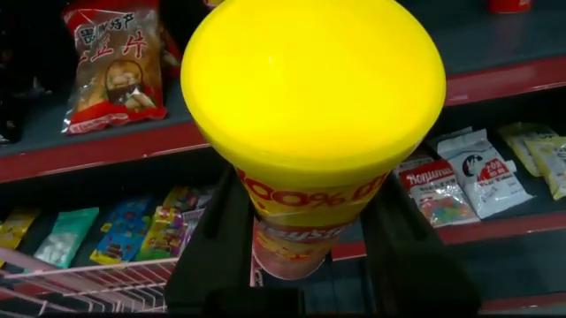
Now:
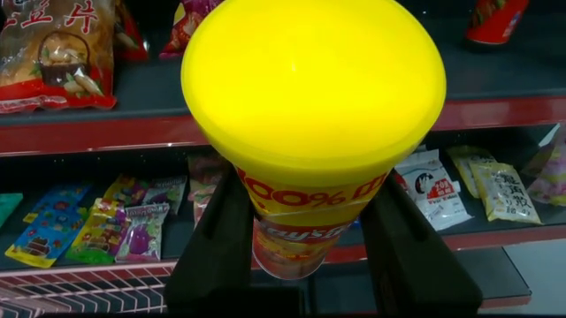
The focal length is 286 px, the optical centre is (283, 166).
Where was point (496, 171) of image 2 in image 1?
[559, 146]
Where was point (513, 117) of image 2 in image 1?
[557, 77]
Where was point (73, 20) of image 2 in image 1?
[128, 49]
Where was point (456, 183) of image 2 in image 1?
[511, 162]
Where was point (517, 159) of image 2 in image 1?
out of view
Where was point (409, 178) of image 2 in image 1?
[455, 162]
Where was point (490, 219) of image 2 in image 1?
[556, 198]
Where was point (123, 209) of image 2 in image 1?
[180, 215]
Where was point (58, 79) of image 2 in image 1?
[120, 99]
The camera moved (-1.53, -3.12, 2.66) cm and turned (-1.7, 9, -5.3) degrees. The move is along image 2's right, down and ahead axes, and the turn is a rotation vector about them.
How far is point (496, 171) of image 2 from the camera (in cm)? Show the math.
Same point in image 1: (559, 146)
Lens distortion: small
With the camera's turn undone = (559, 146) rotated by (1.7, -9, 5.3) degrees = (484, 161)
Shift in x = 484 - 496 = -12 px
Pixels from centre = 484 - 283 = 201 px
Depth = (focal length × move right - pixels from centre × move ahead) / shift = (286 × (-1.53) - 201 × 2.66) / (-12) = (-437.58 - 534.66) / (-12) = -972.24 / (-12) = 81.0 cm
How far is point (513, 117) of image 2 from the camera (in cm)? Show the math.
Same point in image 1: (557, 77)
Lens distortion: small
With the camera's turn undone = (557, 77) rotated by (1.7, -9, 5.3) degrees = (489, 100)
Shift in x = 489 - 513 = -24 px
Pixels from centre = 489 - 283 = 206 px
Depth = (focal length × move right - pixels from centre × move ahead) / shift = (286 × (-1.53) - 206 × 2.66) / (-24) = (-437.58 - 547.96) / (-24) = -985.54 / (-24) = 41.1 cm
